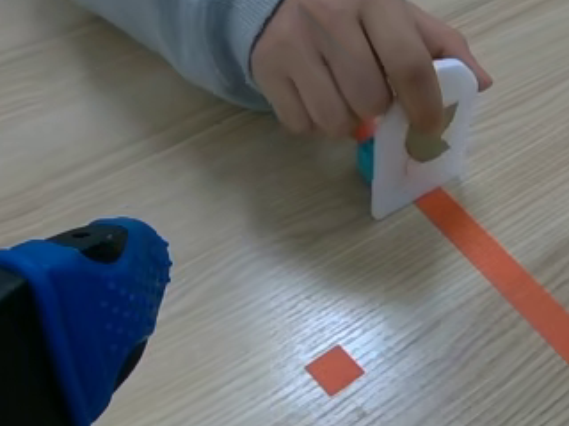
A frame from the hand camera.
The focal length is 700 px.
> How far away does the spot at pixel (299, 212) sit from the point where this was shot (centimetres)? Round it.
~37 centimetres
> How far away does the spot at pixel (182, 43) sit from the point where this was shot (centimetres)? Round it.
~37 centimetres
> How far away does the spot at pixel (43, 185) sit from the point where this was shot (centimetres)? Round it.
~39 centimetres
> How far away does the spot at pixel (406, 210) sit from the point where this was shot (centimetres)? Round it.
~36 centimetres
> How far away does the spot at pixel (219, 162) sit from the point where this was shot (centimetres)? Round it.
~39 centimetres
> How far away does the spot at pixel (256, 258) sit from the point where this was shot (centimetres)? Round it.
~35 centimetres
